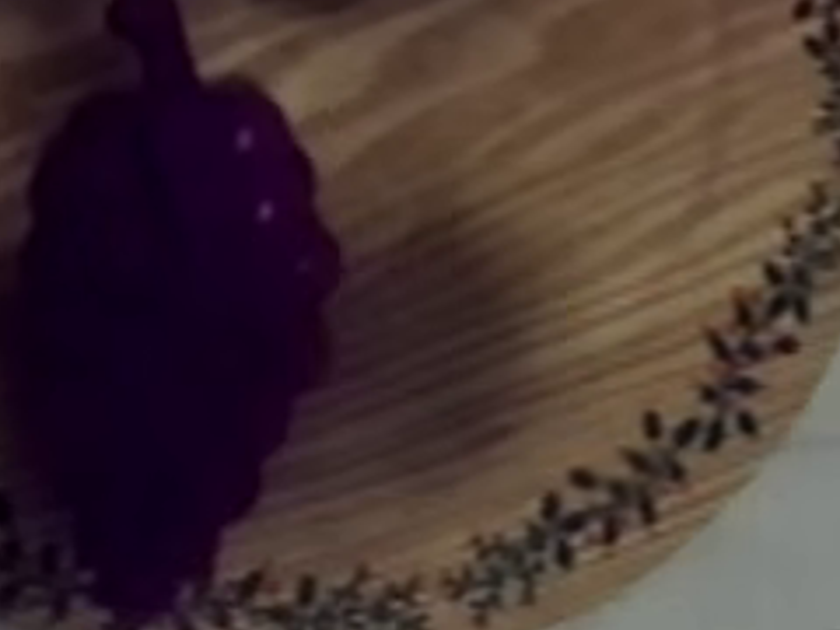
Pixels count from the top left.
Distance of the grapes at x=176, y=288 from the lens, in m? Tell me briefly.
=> The distance from the camera to the grapes at x=176, y=288 is 0.253 m.
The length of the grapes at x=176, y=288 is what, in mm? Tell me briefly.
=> At its longest, the grapes at x=176, y=288 measures roughly 113 mm.
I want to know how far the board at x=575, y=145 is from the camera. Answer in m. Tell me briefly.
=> From where the picture was taken, the board at x=575, y=145 is about 0.314 m away.
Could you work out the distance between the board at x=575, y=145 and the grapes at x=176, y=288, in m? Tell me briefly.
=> A string stretched from the board at x=575, y=145 to the grapes at x=176, y=288 would measure 0.111 m.
